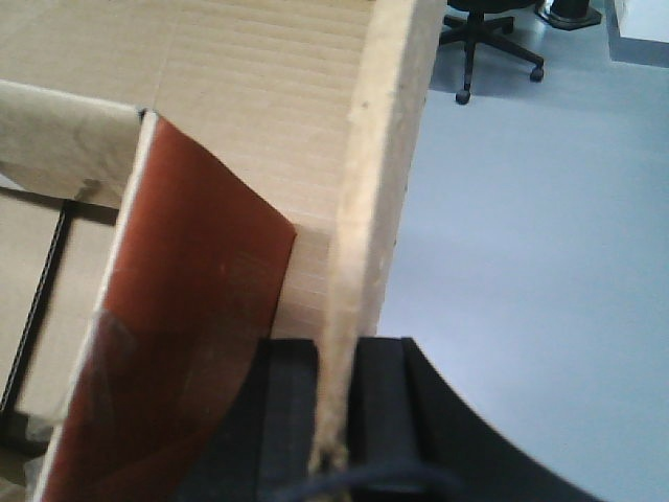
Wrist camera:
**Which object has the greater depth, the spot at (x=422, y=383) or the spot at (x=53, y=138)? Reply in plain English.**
The farther one is the spot at (x=53, y=138).

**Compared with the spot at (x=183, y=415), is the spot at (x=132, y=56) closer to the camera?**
no

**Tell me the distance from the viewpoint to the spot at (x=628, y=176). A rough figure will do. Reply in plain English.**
Looks like 114 cm.

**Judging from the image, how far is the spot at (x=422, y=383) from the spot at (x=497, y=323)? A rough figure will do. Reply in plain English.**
My estimate is 102 cm.

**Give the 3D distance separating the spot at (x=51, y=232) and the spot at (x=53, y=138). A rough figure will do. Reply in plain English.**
Just about 10 cm.

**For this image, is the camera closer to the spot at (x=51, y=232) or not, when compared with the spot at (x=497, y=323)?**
yes

